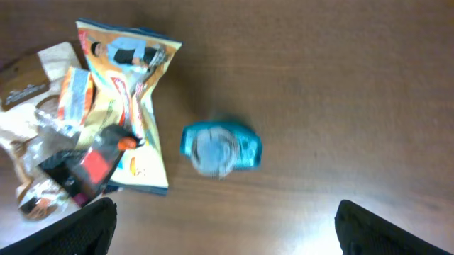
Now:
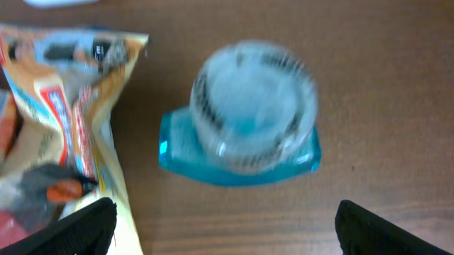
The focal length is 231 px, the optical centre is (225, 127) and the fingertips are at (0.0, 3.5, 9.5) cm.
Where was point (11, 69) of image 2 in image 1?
[92, 59]
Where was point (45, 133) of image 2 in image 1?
[111, 101]
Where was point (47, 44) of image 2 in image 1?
[116, 50]
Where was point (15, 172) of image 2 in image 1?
[94, 123]
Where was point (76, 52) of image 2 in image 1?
[134, 59]
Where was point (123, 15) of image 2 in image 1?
[163, 6]
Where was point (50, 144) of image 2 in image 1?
[114, 109]
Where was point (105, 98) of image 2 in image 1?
[150, 86]
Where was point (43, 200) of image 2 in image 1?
[115, 147]
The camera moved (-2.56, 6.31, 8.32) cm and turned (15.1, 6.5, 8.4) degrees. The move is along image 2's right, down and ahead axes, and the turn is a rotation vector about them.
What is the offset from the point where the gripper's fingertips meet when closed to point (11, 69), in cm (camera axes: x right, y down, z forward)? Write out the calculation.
In image 1: (92, 59)
Lens distortion: small
Corrected for the turn = (92, 59) rotated by (-15.1, -6.5, -8.4) degrees = (55, 142)
Shift in y = 142 − 69 = 73 px
Pixels from centre = 142 − 127 = 15 px
Depth = (focal length × move down − pixels from centre × move ahead) / shift = (231 × 6.31 − 15 × 8.32) / 73 = (1457.61 − 124.8) / 73 = 1332.81 / 73 = 18.3 cm
Right of the camera ≈ -17.1 cm
Down from the camera ≈ -4.6 cm
Offset = (right, down, depth) − fingertips = (-17.1, -4.6, 18.3) − (0.0, 3.5, 9.5) = (-17.1, -8.1, 8.8) cm
If I closed now, would that point be between the fingertips? no
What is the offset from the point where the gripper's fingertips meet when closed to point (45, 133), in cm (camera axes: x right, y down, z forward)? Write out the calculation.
In image 1: (111, 101)
Lens distortion: small
Corrected for the turn = (111, 101) rotated by (-15.1, -6.5, -8.4) degrees = (76, 183)
Shift in y = 183 − 133 = 50 px
Pixels from centre = 183 − 127 = 56 px
Depth = (focal length × move down − pixels from centre × move ahead) / shift = (231 × 6.31 − 56 × 8.32) / 50 = (1457.61 − 465.92) / 50 = 991.69 / 50 = 19.8 cm
Right of the camera = (x − centre x) × depth / focal length = (45 − 225) × 19.8 / 231 = -15.4 cm
Down from the camera = (y − centre y) × depth / focal length = (133 − 127) × 19.8 / 231 = 0.5 cm
Offset = (right, down, depth) − fingertips = (-15.4, 0.5, 19.8) − (0.0, 3.5, 9.5) = (-15.4, -3.0, 10.3) cm
If I closed now, would that point be between the fingertips? no
